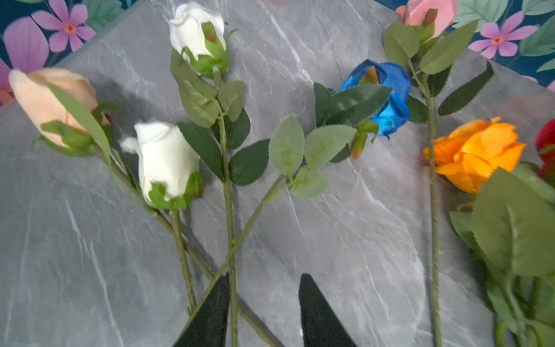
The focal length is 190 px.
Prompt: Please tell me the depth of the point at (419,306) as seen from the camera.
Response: 158 mm or so.

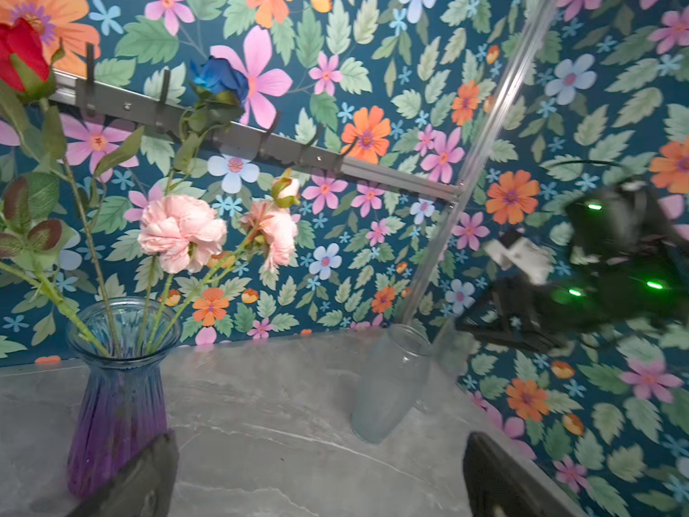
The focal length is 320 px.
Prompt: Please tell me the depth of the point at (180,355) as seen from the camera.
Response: 575 mm or so.

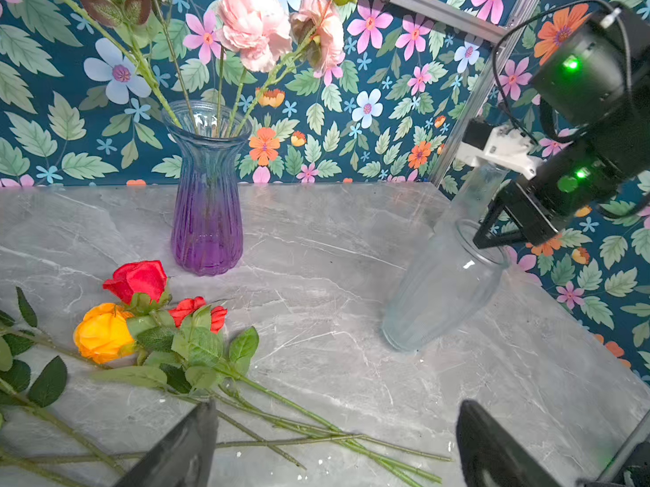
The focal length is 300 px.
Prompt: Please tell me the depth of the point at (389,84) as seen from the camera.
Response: 717 mm or so.

